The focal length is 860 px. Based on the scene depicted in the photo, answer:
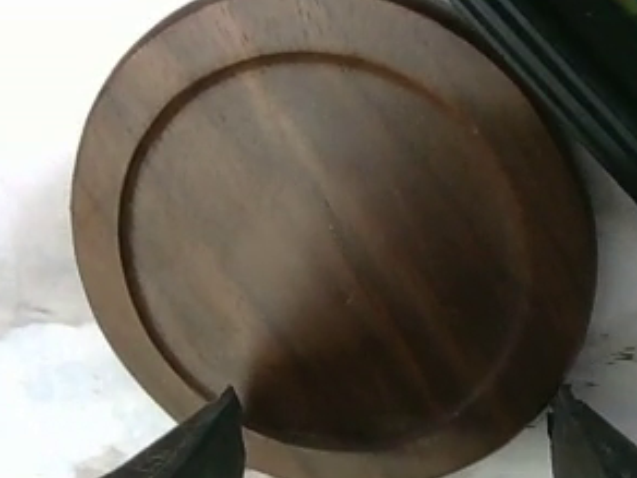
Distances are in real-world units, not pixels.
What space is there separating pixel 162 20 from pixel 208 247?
0.037m

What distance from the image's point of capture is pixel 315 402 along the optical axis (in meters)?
0.153

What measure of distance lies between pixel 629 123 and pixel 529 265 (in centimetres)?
4.1

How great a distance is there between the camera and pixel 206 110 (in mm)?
142

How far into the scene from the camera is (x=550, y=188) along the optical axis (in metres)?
0.129

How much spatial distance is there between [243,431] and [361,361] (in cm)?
2.8

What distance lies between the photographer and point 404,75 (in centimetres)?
13.0

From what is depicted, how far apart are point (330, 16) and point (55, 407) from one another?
10.0 centimetres

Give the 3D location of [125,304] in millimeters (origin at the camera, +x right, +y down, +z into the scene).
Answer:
(-34, 12, 157)

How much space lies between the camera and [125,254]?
0.155 m

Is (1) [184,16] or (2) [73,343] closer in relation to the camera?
(1) [184,16]

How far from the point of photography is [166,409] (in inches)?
6.43

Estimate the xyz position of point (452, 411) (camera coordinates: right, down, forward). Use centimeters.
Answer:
(2.3, 3.0, 14.5)

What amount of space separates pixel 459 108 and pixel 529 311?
0.113 feet

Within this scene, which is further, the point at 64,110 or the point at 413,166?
the point at 64,110

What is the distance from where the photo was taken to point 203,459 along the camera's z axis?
123 mm

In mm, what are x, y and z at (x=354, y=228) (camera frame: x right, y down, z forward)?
(6, -2, 141)

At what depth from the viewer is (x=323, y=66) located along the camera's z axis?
5.27 inches

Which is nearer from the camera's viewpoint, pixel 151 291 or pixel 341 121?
pixel 341 121

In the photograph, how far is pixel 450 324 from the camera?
0.140 metres

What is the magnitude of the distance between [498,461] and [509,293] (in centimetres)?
3.7
